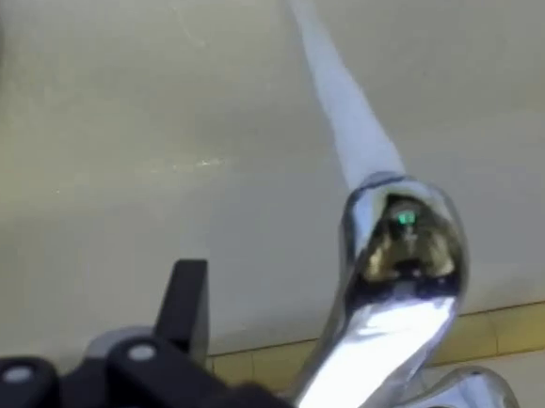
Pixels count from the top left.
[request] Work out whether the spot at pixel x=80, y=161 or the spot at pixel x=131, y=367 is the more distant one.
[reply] spot at pixel x=80, y=161
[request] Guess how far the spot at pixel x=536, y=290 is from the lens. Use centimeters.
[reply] 43.8
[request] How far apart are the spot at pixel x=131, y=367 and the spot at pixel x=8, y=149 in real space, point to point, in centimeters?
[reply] 44.9
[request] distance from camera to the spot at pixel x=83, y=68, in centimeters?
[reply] 49.7
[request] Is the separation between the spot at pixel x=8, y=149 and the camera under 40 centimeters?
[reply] no
